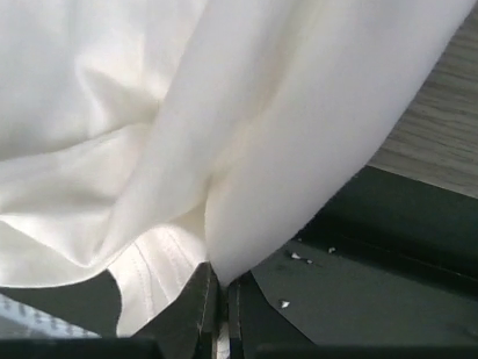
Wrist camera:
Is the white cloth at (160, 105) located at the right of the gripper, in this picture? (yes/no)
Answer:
No
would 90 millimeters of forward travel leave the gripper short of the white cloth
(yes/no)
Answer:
No
